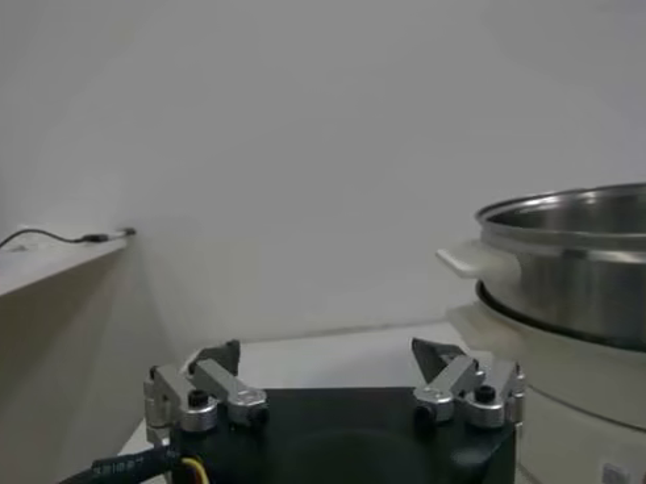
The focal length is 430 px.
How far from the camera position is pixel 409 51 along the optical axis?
668 mm

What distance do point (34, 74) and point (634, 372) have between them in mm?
856

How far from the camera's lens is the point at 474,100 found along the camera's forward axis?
679 mm

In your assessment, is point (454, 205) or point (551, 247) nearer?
point (551, 247)

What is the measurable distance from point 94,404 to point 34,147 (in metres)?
0.469

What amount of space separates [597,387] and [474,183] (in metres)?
0.460

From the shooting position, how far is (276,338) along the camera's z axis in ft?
2.477

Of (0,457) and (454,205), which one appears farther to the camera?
(0,457)

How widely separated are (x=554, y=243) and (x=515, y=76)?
0.478 meters

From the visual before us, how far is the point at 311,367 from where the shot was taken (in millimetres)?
624

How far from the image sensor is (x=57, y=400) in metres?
0.775

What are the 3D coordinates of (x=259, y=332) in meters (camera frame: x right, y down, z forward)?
(-0.111, 0.157, 0.749)

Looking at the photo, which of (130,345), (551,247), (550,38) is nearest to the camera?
(551,247)

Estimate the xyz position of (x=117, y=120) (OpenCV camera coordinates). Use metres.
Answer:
(-0.336, -0.199, 0.691)

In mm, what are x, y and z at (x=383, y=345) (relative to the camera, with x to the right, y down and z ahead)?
(93, 160, 673)

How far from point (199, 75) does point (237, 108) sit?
7.9cm

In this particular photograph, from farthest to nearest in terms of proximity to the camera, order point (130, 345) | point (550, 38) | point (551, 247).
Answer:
point (130, 345) → point (550, 38) → point (551, 247)

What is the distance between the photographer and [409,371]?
0.582 meters

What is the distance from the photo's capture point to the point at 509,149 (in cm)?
69.1

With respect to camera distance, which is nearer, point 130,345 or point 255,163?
point 255,163

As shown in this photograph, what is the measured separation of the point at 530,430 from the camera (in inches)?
13.28

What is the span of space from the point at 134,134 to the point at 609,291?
676 millimetres

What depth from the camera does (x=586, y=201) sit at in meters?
0.477
